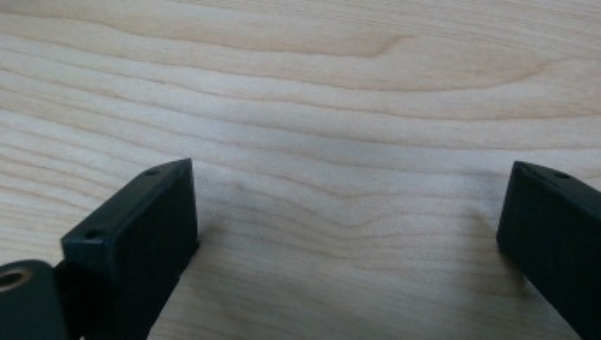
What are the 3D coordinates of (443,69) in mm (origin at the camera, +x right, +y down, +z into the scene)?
(49, -34, 126)

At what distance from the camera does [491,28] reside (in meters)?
0.13

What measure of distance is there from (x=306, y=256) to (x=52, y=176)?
7.9 centimetres

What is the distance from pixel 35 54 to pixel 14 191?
0.06 m

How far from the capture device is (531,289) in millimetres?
93

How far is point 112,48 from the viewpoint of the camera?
134 millimetres

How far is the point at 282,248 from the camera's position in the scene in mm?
100

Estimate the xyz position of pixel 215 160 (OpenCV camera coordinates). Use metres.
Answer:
(-0.025, -0.003, 0.113)

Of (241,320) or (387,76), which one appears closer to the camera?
(241,320)

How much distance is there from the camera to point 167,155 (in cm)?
11.4

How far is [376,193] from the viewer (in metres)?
0.11

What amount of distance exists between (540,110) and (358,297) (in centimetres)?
8.4

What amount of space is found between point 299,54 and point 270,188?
52mm

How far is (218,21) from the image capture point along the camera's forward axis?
0.457ft

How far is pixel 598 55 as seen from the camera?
0.416 ft

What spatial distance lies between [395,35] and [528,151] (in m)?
0.06

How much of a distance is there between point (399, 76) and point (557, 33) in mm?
63

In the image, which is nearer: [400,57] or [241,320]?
[241,320]

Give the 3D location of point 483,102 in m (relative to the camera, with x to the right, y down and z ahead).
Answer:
(0.060, -0.022, 0.119)

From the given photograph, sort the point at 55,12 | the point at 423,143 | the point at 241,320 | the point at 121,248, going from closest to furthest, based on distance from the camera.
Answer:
the point at 121,248, the point at 241,320, the point at 423,143, the point at 55,12

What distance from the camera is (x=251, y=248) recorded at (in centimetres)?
10.1

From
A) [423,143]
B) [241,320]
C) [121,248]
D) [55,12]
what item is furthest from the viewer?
[55,12]
